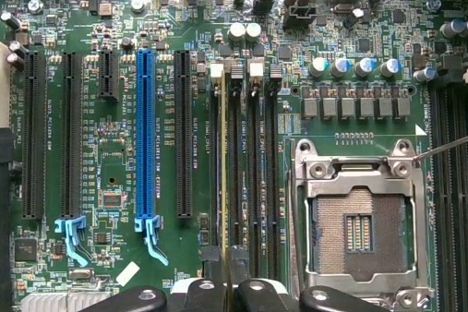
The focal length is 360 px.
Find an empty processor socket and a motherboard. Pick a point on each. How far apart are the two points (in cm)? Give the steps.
Empty processor socket: at (359, 228), depth ≈ 20.0 cm
Motherboard: at (103, 150), depth ≈ 20.5 cm
Difference in the image plane ≈ 14.9 cm
Depth difference = 20.5 − 20.0 = 0.5 cm
Straight-line distance = √(difference in the image plane² + depth difference²) = √(14.9² + 0.5²) = 14.9 cm
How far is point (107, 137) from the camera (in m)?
0.20
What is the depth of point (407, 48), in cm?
21.1
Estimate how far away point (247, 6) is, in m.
0.21
